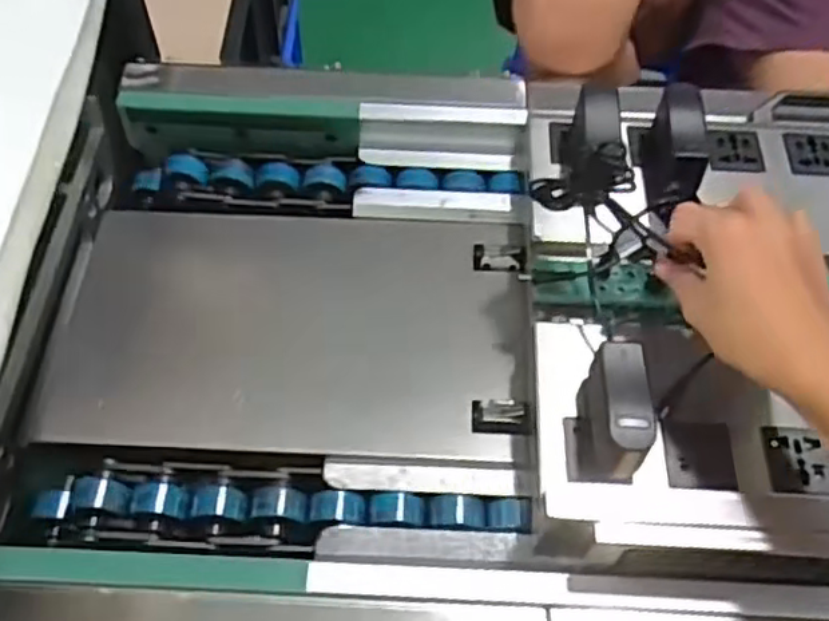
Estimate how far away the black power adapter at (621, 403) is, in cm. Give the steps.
Endpoints: (616, 341), (616, 482)
Real size: about 8.3 cm
Size in pixels = 482 - 341 = 141 px
Focal length: about 840 px
Distance = focal length * real size / size in pixels = 840 * 8.3 / 141 = 49.4 cm
